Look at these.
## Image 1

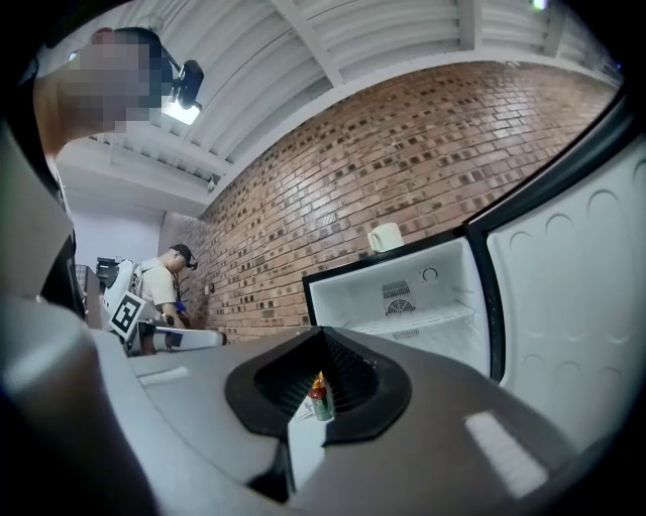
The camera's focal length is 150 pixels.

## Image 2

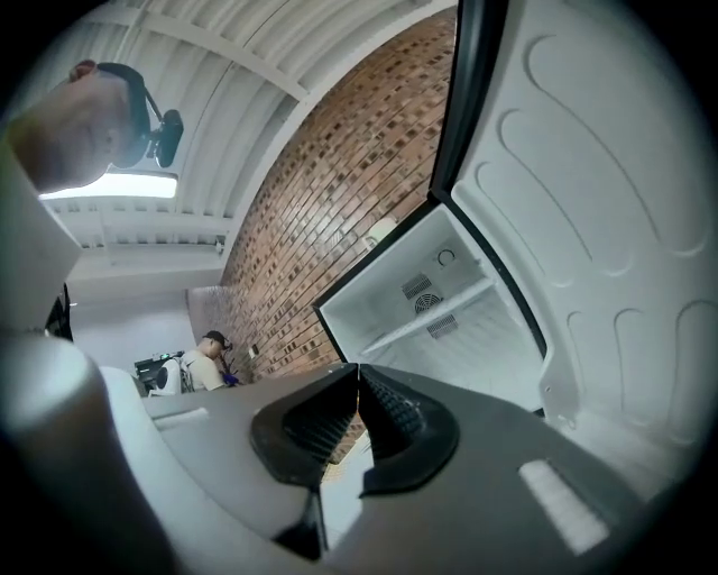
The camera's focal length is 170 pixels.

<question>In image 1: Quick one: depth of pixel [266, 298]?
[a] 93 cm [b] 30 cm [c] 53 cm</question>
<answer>a</answer>
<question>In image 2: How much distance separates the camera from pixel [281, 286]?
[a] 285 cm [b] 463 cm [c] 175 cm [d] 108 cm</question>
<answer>d</answer>
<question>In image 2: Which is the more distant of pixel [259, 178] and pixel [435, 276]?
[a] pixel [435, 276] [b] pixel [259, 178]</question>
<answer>b</answer>
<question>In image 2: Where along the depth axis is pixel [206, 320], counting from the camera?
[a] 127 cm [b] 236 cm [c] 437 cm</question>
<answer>b</answer>
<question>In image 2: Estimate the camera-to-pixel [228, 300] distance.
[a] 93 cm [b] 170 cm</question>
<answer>b</answer>
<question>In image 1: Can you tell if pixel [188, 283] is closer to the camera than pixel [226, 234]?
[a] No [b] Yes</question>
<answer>a</answer>
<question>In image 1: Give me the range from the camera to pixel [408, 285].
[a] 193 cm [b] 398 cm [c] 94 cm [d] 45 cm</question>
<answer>d</answer>
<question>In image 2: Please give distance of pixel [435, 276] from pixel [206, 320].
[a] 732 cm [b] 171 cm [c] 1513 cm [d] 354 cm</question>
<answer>d</answer>
